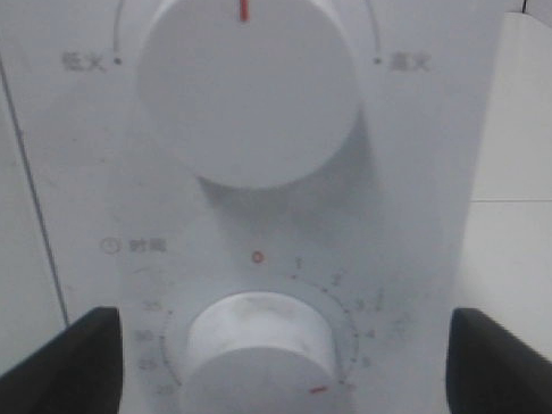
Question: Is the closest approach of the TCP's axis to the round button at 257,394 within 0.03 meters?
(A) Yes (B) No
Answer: A

